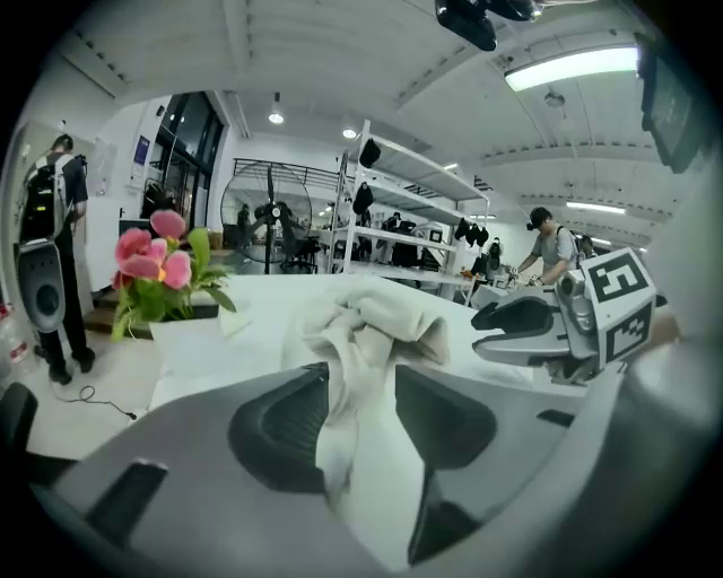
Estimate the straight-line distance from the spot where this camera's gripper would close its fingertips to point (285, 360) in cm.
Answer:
12.8

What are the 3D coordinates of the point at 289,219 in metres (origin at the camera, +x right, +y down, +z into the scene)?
(-0.597, -0.561, 1.328)

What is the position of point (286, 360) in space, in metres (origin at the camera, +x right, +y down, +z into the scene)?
(-0.088, 0.090, 0.185)

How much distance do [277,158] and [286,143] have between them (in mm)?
691

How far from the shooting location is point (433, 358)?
222mm

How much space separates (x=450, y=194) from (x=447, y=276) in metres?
1.247

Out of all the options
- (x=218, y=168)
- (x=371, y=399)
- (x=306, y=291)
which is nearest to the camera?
(x=371, y=399)

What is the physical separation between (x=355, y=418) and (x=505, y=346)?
0.164 meters

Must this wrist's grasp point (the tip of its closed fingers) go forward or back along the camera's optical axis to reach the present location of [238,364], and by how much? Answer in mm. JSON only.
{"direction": "forward", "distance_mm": 50}

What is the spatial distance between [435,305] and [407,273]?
4.404 feet

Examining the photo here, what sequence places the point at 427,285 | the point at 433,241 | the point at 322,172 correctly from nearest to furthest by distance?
the point at 433,241
the point at 427,285
the point at 322,172

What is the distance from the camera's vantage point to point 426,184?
6.818 ft

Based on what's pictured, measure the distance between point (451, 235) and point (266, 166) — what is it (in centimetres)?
271.1

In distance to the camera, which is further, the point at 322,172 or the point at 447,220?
the point at 322,172

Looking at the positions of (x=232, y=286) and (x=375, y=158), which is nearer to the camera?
(x=232, y=286)

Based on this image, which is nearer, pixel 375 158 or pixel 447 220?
pixel 375 158

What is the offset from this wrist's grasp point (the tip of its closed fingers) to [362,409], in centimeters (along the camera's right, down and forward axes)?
(-0.7, 6.1, 2.7)

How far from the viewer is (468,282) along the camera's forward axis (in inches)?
86.82

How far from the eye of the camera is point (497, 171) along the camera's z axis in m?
2.466

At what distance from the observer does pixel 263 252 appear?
1.252 meters

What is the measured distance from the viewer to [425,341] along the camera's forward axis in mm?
218

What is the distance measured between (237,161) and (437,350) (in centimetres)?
809.1

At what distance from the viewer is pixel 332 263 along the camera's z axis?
76.38 inches

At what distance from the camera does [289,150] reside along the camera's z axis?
533.8 cm

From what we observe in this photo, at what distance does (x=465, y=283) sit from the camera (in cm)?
217.8

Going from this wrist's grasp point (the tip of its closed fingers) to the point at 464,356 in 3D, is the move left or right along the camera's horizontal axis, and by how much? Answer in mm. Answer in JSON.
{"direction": "right", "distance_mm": 163}

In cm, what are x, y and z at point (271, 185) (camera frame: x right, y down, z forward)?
(-65.9, -74.6, 107.7)
